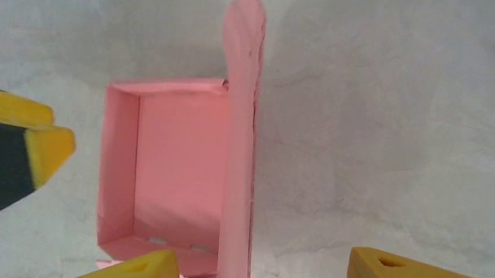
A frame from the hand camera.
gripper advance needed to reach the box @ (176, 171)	0.192 metres.
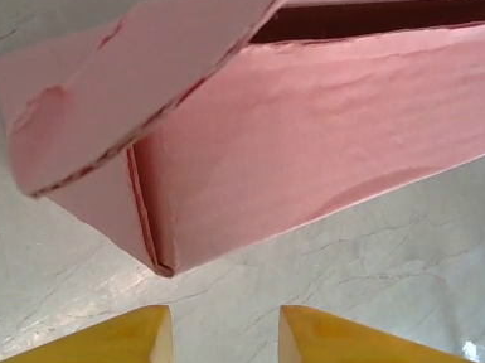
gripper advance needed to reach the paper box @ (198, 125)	0.007 metres.
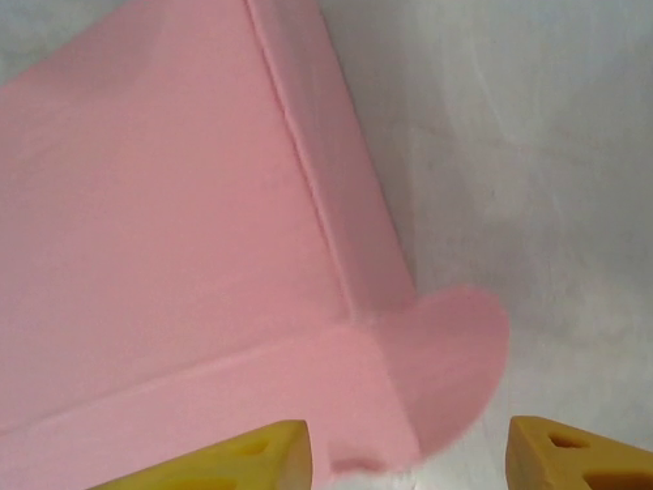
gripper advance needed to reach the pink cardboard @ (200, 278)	0.053 metres.
